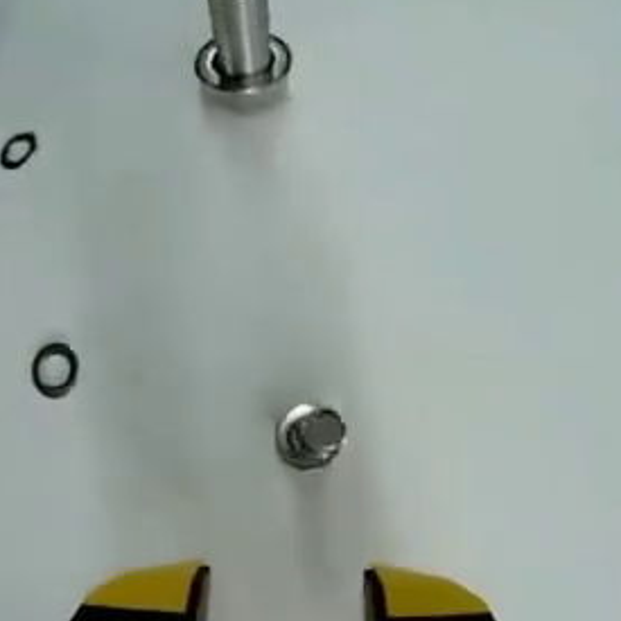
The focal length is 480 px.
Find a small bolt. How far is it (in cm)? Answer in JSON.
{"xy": [310, 436], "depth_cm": 14.1}
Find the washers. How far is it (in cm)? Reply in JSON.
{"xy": [55, 369], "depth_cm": 15.1}
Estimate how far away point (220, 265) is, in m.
0.155
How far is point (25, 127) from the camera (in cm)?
17.1
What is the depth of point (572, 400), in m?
0.143
